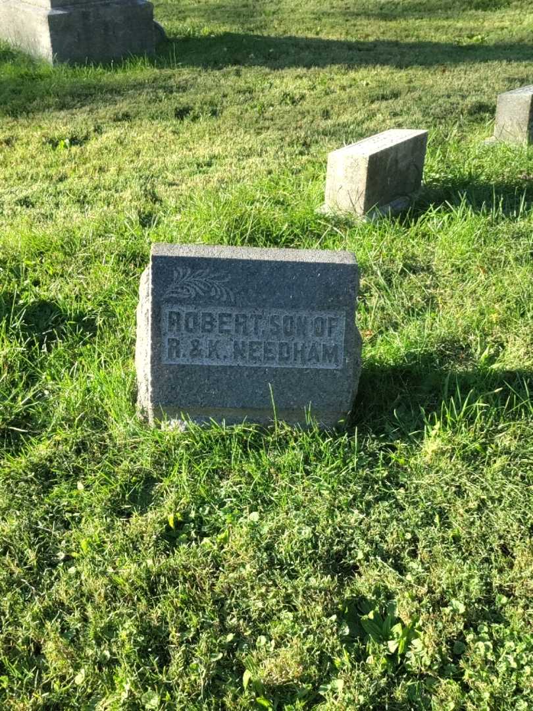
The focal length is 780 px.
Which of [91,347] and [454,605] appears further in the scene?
[91,347]

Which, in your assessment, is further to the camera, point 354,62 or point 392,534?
point 354,62

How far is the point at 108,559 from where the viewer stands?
2760mm

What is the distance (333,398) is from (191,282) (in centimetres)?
76

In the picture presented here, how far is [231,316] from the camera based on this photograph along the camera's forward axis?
3092 millimetres

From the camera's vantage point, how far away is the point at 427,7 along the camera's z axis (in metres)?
12.2

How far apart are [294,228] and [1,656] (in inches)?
123

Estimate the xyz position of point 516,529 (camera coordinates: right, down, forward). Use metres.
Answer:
(0.91, 0.64, 2.85)

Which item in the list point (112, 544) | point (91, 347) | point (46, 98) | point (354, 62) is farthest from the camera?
point (354, 62)

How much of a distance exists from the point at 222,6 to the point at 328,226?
26.5 feet

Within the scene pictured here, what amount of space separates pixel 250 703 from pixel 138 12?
26.2 ft

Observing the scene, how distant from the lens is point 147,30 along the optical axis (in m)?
8.77

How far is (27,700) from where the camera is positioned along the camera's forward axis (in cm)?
233

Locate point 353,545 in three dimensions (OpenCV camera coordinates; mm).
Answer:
(314, 689, 2824)

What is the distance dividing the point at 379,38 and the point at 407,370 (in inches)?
321

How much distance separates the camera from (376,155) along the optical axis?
5.05 m

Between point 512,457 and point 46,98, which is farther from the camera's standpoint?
point 46,98

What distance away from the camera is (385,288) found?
428 centimetres

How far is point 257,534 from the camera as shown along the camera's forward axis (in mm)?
2838

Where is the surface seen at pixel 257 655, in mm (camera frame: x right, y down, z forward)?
(-28, 945, 2453)

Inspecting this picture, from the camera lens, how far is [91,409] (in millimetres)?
3408

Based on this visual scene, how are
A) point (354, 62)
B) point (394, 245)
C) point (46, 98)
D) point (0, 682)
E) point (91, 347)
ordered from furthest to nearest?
point (354, 62) → point (46, 98) → point (394, 245) → point (91, 347) → point (0, 682)

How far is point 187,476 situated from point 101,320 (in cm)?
126
